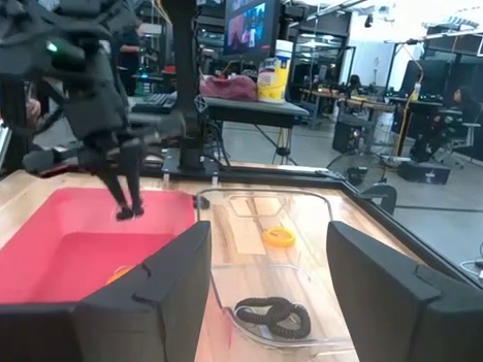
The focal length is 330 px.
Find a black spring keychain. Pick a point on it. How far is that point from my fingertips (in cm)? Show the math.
Where the fingertips would meet: at (273, 235), depth: about 10.9 cm
Black spring keychain: at (281, 310), depth: about 37.1 cm
Ahead = object depth - fingertip depth = 37.1 - 10.9 = 26.2 cm
Right of the fingertips: about 3.5 cm
Down from the fingertips: about 12.9 cm
Total distance = sqrt(ahead^2 + right^2 + down^2) = sqrt(26.2^2 + 3.5^2 + 12.9^2) = 29.4 cm
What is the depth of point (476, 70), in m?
4.093
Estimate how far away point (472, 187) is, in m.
4.122
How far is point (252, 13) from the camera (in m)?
1.147
